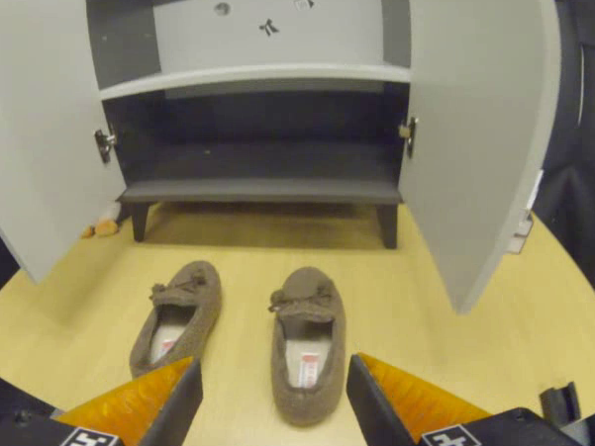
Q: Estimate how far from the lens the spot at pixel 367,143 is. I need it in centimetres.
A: The camera is 64.2 centimetres from the spot at pixel 367,143.
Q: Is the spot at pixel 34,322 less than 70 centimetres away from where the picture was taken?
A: yes
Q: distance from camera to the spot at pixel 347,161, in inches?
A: Maybe 21.9 inches.
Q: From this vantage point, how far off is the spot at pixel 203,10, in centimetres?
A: It's about 50.6 centimetres away.
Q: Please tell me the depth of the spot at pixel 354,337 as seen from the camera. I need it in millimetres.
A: I'd say 370 millimetres.
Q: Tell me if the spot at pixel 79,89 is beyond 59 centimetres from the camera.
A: no
